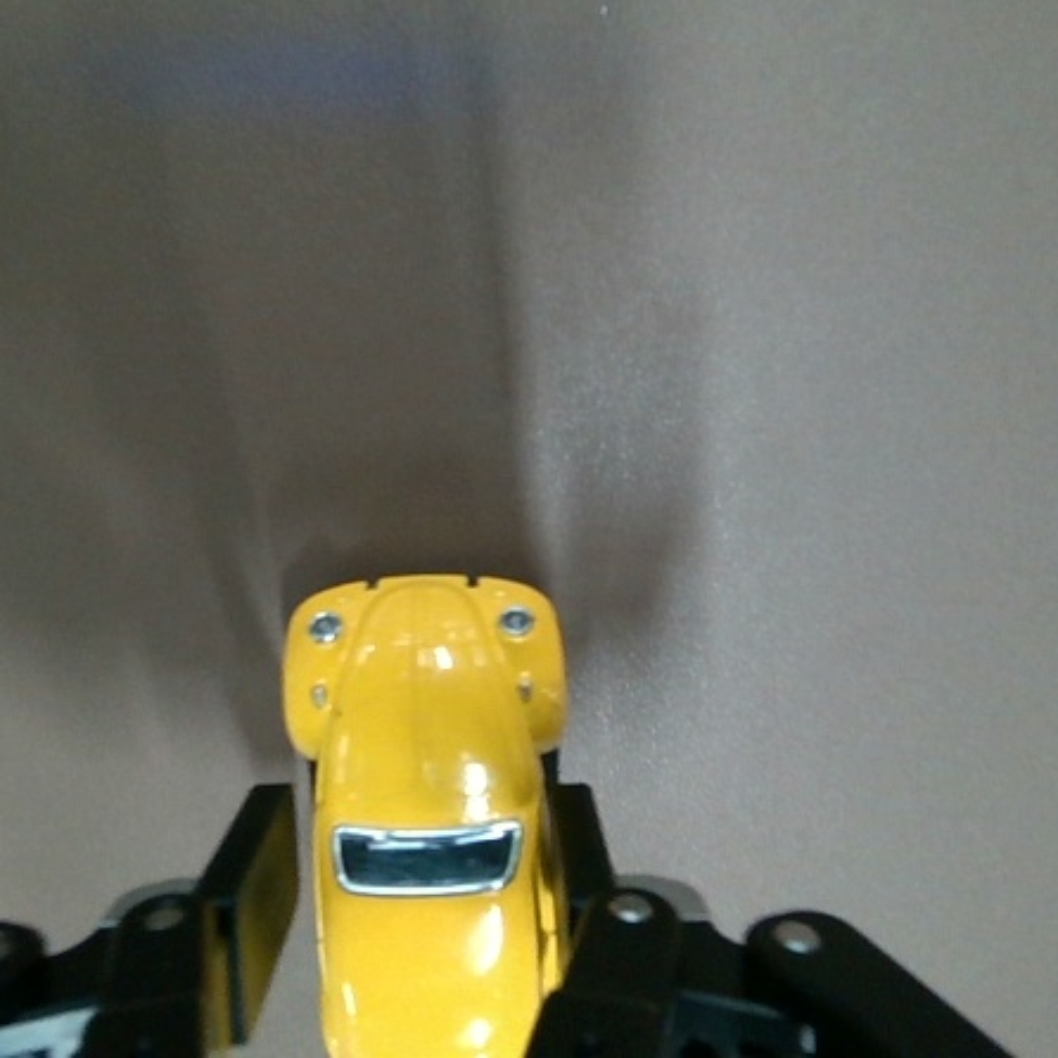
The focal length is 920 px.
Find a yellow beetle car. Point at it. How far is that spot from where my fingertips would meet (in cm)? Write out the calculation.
Where the fingertips would meet: pixel (419, 826), depth ≈ 16.4 cm
Yellow beetle car: pixel (423, 679), depth ≈ 13.7 cm
Forward = object depth - fingertip depth = 13.7 - 16.4 = -2.7 cm
Right of the fingertips ≈ 0.2 cm
Down from the fingertips ≈ -3.2 cm
Total distance = √(forward² + right² + down²) = √((-2.7)² + 0.2² + (-3.2)²) = 4.2 cm
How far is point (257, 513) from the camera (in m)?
0.158
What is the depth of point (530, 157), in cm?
14.2
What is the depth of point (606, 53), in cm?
13.8
